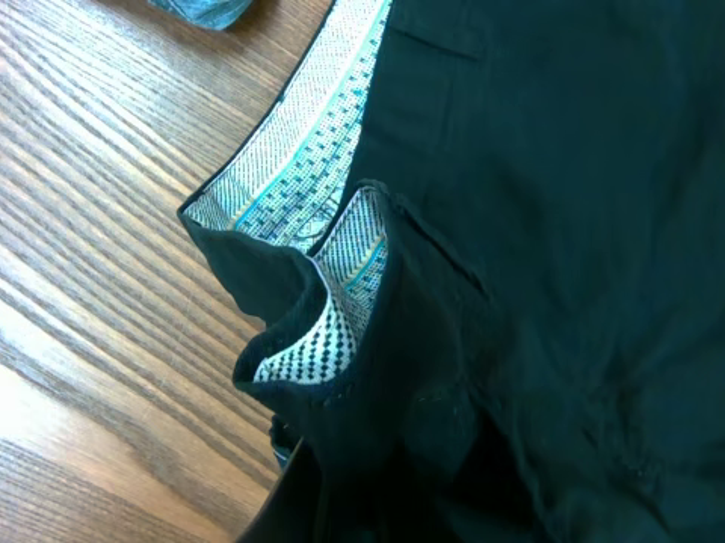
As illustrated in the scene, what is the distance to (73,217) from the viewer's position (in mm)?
210

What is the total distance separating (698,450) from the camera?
0.268m

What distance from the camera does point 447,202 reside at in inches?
9.61

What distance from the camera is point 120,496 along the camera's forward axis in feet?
0.727

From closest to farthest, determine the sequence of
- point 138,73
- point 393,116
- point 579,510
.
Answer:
point 138,73 → point 393,116 → point 579,510

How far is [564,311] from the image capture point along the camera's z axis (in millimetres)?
255

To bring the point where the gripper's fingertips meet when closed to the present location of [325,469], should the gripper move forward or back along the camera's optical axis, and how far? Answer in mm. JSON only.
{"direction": "back", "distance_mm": 23}

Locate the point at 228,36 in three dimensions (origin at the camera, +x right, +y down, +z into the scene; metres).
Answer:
(-0.060, -0.106, 0.219)

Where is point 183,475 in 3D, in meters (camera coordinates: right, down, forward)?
(-0.084, 0.096, 0.227)

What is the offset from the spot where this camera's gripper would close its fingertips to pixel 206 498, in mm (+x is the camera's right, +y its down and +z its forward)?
(-72, 73, 134)

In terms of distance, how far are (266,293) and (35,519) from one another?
0.145m

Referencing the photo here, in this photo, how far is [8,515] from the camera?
0.213 metres

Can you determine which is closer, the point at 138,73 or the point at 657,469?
the point at 138,73

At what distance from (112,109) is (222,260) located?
8.1cm

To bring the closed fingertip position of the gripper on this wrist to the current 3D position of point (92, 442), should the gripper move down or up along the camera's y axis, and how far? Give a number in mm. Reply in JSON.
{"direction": "down", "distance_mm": 43}

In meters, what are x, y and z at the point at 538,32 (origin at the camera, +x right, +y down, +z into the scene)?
(0.088, -0.121, 0.246)

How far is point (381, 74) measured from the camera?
9.29 inches

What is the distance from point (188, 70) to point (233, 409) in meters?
0.156

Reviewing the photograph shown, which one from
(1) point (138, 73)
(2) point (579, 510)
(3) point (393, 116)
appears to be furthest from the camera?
(2) point (579, 510)

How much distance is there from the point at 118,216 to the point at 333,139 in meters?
0.102

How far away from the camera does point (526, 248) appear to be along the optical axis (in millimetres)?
251

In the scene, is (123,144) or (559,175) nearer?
(123,144)

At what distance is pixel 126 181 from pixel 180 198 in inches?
0.94

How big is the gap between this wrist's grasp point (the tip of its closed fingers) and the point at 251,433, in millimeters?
152

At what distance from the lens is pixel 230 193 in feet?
0.722

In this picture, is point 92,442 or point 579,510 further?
point 579,510

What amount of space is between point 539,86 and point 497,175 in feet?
0.166
